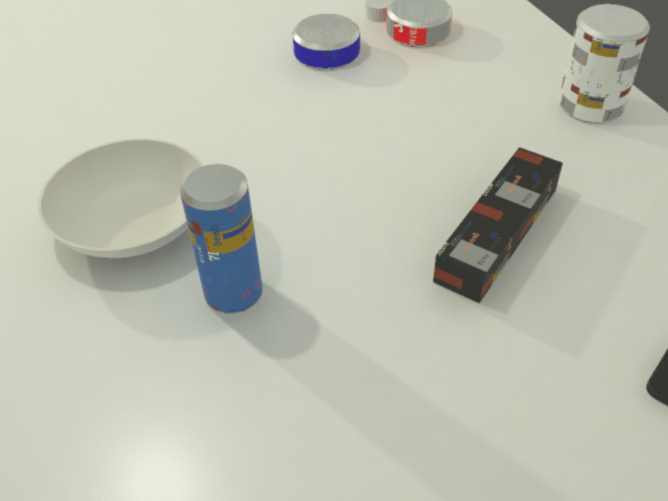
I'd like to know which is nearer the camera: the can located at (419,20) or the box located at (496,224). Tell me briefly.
Looks like the box.
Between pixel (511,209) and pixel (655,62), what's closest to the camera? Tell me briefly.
Should be pixel (511,209).
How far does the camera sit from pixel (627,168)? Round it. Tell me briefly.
Somewhere near 78 cm.
